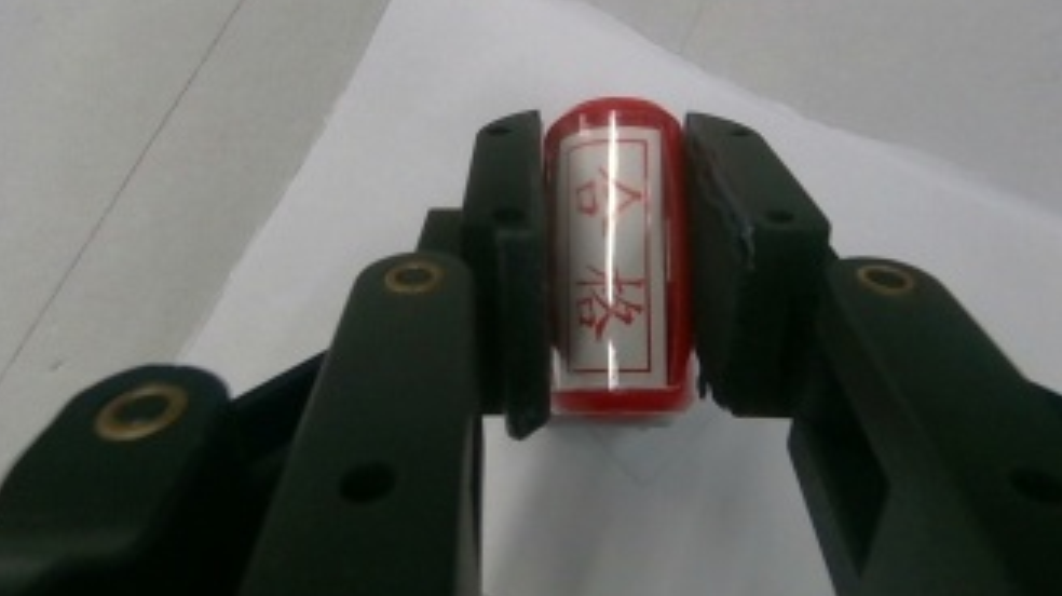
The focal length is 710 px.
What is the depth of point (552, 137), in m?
0.111
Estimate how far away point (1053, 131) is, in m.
0.145
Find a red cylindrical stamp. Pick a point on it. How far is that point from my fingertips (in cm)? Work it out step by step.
Where the fingertips would meet: pixel (594, 212), depth ≈ 10.8 cm
Red cylindrical stamp: pixel (613, 144), depth ≈ 10.6 cm
Ahead = object depth − fingertip depth = 10.6 − 10.8 = -0.2 cm
Right of the fingertips ≈ 0.3 cm
Down from the fingertips ≈ -1.0 cm
Distance = √(ahead² + right² + down²) = √((-0.2)² + 0.3² + (-1.0)²) = 1.1 cm
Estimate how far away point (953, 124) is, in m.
0.145
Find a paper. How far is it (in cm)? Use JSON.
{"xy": [652, 536], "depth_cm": 12.5}
